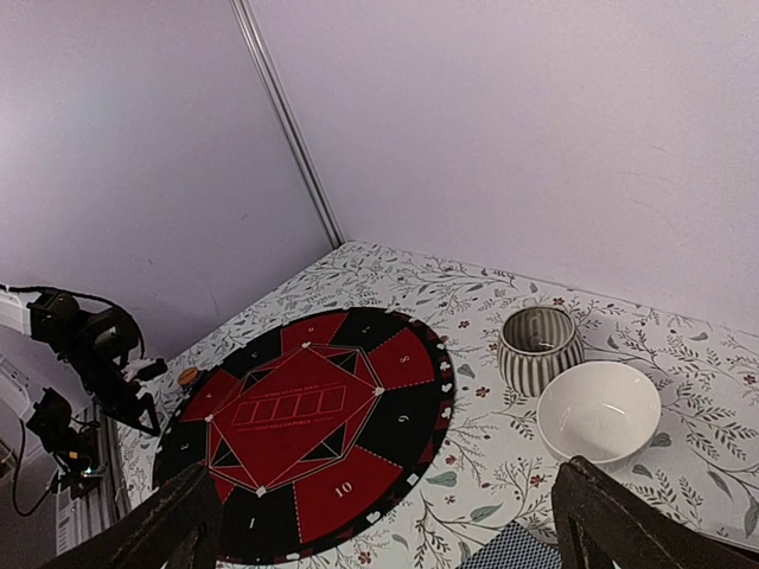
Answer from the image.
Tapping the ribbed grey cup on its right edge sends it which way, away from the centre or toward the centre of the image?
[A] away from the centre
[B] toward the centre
B
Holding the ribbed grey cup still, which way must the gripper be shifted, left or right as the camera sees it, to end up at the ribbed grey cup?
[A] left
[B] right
B
